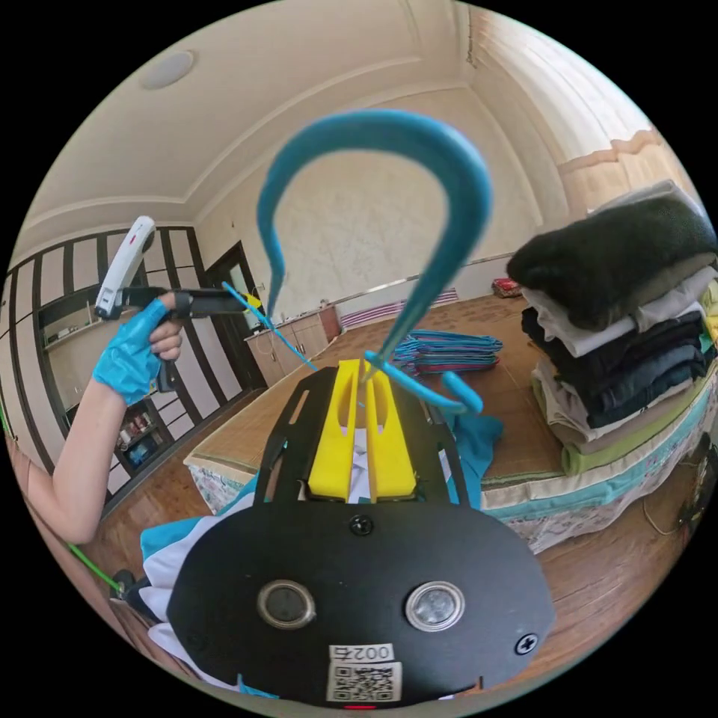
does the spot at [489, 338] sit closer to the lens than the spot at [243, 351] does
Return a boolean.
true

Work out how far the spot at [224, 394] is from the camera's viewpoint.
116.9 inches

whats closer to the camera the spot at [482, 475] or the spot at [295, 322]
the spot at [482, 475]

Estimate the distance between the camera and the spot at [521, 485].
10.0 inches

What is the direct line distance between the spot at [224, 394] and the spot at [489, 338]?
142.3 inches

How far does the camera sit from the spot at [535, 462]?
10.9 inches

